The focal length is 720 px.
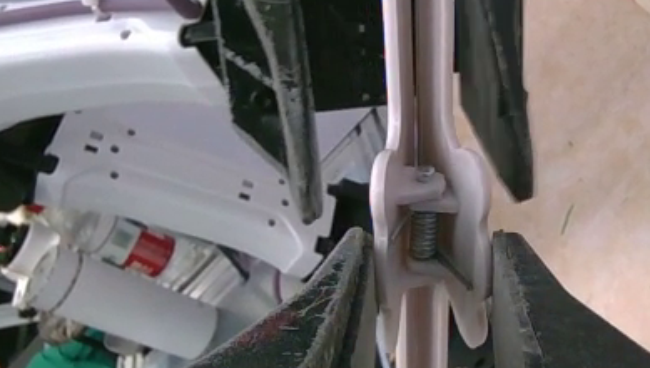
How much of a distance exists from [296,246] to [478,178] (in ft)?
1.361

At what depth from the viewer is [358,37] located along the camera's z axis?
8.99 inches

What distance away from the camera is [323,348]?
89 millimetres

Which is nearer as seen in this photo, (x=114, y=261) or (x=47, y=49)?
(x=47, y=49)

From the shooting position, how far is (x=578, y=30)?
0.652 meters

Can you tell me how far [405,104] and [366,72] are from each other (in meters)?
0.092

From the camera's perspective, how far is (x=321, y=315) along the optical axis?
100 millimetres

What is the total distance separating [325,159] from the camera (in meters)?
0.918

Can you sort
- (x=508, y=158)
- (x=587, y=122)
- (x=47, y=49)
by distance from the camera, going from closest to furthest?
(x=508, y=158) < (x=47, y=49) < (x=587, y=122)

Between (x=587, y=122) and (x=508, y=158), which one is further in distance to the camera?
(x=587, y=122)

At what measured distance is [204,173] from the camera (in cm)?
53.8

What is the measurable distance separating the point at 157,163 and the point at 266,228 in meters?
0.088

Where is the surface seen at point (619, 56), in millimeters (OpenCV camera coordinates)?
(258, -112, 599)

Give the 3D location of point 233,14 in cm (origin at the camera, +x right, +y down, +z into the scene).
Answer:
(-2.5, -4.8, 21.1)

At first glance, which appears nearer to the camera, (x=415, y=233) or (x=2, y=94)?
(x=415, y=233)

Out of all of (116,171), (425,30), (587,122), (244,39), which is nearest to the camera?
(425,30)

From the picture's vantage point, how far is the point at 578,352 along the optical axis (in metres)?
0.081

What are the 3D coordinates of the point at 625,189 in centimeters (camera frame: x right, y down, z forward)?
(23.3, 0.5, 53.3)

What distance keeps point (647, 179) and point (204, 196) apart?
1.077ft

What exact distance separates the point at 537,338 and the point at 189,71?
0.314m

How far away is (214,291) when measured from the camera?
3.216 feet

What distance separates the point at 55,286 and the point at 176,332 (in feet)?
0.480

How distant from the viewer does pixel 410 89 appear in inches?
5.65
